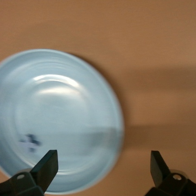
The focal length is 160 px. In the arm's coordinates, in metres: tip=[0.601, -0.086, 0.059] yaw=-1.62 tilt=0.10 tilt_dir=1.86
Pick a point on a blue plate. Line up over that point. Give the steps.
Blue plate: pixel (51, 118)
Going straight down, the gripper lands at: (109, 142)
Error right in the image: about -0.086 m
Error up in the image: about 0.029 m
Image right, in the arm's axes = (cos(yaw), sin(yaw)) = (cos(-1.62), sin(-1.62)) = (-0.049, -0.999)
Image up, in the arm's axes = (-sin(yaw), cos(yaw)) = (0.999, -0.049)
Move = error right * image right + error up * image up = -0.086 * (-0.049, -0.999) + 0.029 * (0.999, -0.049) = (0.033, 0.084) m
Goal = tip + move = (0.601, -0.086) + (0.033, 0.084) = (0.634, -0.002) m
Distance to move = sqrt(0.033^2 + 0.084^2) = 0.090 m
Already lined up (within 0.02 m)? 0.090 >= 0.02, so no
